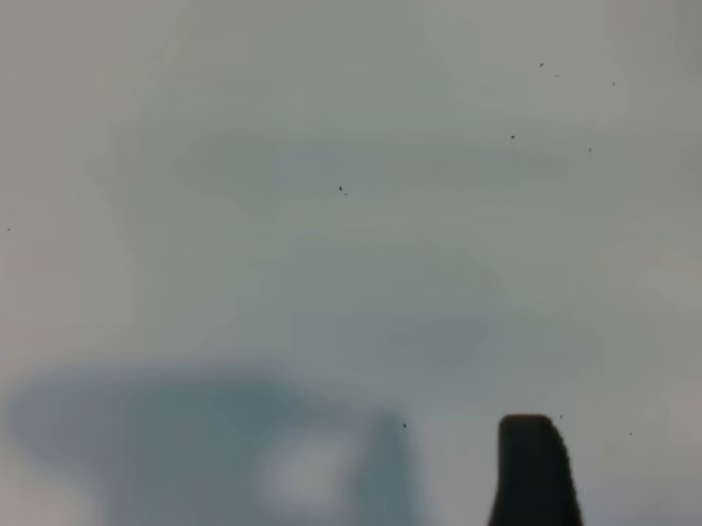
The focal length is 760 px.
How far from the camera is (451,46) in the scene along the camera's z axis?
32.3 cm

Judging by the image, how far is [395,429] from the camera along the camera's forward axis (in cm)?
26.5

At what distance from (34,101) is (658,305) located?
259 millimetres

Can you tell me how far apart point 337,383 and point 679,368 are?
0.121 metres

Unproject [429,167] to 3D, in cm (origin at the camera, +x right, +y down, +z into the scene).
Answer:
(3.1, -3.8, 30.2)

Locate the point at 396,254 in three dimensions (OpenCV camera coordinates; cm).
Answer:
(1.7, -0.3, 28.8)

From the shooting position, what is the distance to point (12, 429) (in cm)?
27.0

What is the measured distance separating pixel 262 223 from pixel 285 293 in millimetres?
30

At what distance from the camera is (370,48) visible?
324 mm

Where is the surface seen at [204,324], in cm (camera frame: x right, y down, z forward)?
(-5.2, 2.2, 28.1)

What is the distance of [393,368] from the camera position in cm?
27.3

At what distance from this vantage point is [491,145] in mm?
305

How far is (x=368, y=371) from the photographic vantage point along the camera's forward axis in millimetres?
273

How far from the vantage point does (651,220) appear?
29.1cm

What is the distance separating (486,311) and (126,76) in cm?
17.7

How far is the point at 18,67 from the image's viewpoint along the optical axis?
324 mm

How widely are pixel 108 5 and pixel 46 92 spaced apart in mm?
49

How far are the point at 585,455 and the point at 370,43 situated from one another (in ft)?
0.612
